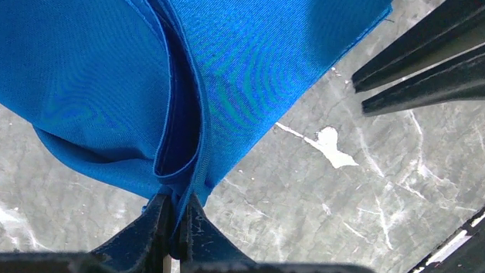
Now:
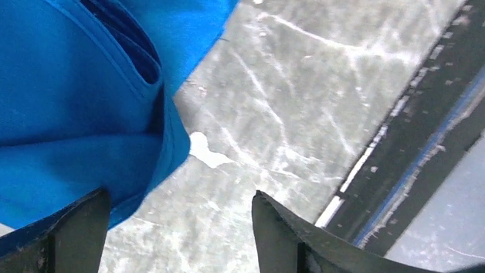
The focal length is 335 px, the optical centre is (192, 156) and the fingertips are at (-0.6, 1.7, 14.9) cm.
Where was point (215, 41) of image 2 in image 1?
[379, 21]
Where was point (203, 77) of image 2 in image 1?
[351, 71]
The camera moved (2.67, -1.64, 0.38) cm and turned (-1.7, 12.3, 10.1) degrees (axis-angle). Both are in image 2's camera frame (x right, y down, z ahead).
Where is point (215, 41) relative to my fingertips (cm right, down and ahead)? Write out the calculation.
Match in image 1: (379, 21)
Lens distortion: small
Corrected for the turn = (379, 21) rotated by (1.7, -12.3, -10.1) degrees = (271, -2)
Parallax in x = 271 − 215 = 56 px
Pixels from centre = 271 − 192 = 79 px
Depth = (focal length × move right − pixels from centre × move ahead) / parallax = (335 × 2.67 − 79 × 0.38) / 56 = (894.45 − 30.02) / 56 = 864.43 / 56 = 15.4 cm
Right of the camera = (x − centre x) × depth / focal length = (215 − 192) × 15.4 / 335 = 1.1 cm
Down from the camera = (y − centre y) × depth / focal length = (41 − 156) × 15.4 / 335 = -5.3 cm
From the fingertips = (right, down, depth) − fingertips = (1.1, -5.3, 15.4) − (-0.6, 1.7, 14.9) = (1.7, -7.0, 0.5) cm
If I closed now, would that point be between the fingertips? no
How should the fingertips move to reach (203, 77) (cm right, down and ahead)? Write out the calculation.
Match in image 1: (351, 71)
Lens distortion: small
Corrected for the turn = (351, 71) rotated by (1.7, -12.3, -10.1) degrees = (255, 48)
Parallax in x = 255 − 203 = 52 px
Pixels from centre = 255 − 192 = 63 px
Depth = (focal length × move right − pixels from centre × move ahead) / parallax = (335 × 2.67 − 63 × 0.38) / 52 = (894.45 − 23.94) / 52 = 870.51 / 52 = 16.7 cm
Right of the camera = (x − centre x) × depth / focal length = (203 − 192) × 16.7 / 335 = 0.5 cm
Down from the camera = (y − centre y) × depth / focal length = (77 − 156) × 16.7 / 335 = -3.9 cm
From the fingertips = (right, down, depth) − fingertips = (0.5, -3.9, 16.7) − (-0.6, 1.7, 14.9) = (1.1, -5.6, 1.8) cm
If I closed now, would that point be between the fingertips? no
